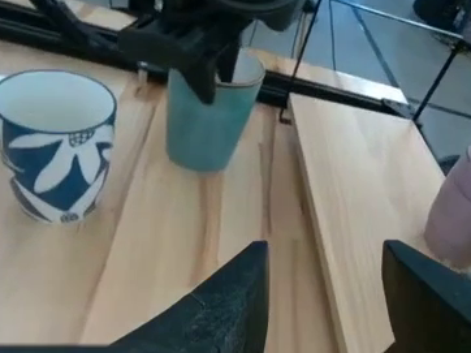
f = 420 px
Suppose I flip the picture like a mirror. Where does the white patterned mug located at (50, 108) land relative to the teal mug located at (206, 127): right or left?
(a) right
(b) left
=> (a)
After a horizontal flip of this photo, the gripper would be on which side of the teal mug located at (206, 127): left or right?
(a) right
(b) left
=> (b)
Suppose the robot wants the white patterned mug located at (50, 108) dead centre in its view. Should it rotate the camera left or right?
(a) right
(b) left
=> (b)
